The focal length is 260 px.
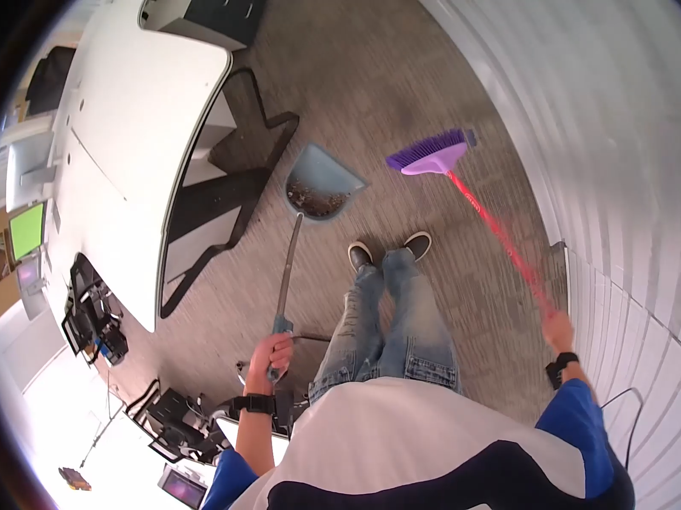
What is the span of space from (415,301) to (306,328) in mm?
955

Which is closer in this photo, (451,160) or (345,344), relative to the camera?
(345,344)

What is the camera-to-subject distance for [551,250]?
1008mm

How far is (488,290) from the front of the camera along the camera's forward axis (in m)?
1.170

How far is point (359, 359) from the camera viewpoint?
0.537 meters

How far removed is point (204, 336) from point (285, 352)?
1747 mm

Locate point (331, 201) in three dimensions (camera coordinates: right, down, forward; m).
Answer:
(-0.034, -0.197, 0.963)

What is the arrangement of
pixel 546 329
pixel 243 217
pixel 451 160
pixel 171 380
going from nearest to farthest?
pixel 546 329
pixel 451 160
pixel 243 217
pixel 171 380

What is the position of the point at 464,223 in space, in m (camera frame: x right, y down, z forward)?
(0.562, -0.151, 1.099)

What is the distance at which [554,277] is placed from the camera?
1.041 m

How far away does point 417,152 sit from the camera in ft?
2.901

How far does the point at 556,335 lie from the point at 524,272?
0.859m

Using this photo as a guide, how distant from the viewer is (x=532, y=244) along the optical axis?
3.407 ft

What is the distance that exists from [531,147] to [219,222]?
1.479 meters

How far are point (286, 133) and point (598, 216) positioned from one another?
1.345 meters

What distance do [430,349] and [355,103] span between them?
1.045 meters

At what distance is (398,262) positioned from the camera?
40.13 inches

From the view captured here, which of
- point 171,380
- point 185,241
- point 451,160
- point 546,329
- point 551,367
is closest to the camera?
point 551,367

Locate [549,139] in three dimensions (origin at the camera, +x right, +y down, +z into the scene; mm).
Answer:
(777, -460, 690)

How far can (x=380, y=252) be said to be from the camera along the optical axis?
3.979 ft

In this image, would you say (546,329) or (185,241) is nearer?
(546,329)

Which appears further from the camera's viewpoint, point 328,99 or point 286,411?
point 328,99

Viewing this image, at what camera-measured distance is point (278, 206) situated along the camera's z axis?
128.0 cm
